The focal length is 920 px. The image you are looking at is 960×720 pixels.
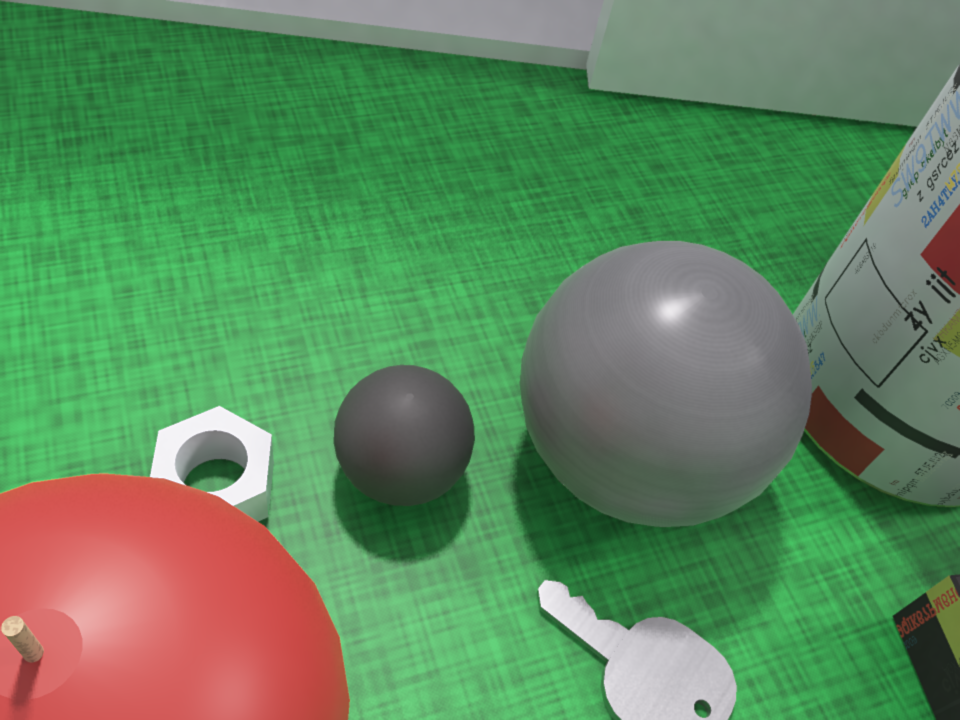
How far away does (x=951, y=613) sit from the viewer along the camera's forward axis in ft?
0.67

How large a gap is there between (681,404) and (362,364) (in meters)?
0.10

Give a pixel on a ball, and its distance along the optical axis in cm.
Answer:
(404, 435), 20.1 cm

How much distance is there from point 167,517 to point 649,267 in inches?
4.31

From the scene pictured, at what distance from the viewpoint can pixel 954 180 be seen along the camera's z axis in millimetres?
187

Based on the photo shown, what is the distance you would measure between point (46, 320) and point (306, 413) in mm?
74

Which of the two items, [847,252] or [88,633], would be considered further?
[847,252]

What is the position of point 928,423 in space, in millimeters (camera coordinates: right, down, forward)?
(107, 15, 218)

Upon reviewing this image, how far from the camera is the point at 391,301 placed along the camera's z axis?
262mm

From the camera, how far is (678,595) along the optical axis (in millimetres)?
221

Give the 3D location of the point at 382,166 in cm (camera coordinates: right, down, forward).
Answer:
(-3.1, -6.2, 29.4)

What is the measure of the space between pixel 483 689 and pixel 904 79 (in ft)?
0.85

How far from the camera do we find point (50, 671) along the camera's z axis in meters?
0.12

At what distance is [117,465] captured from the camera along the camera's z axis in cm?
22.1

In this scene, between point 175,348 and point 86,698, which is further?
point 175,348

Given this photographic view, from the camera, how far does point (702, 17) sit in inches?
11.97

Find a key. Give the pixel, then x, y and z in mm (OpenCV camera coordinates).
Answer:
(646, 662), at (38, 68, 207)

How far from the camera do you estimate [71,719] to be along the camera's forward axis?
11.7cm
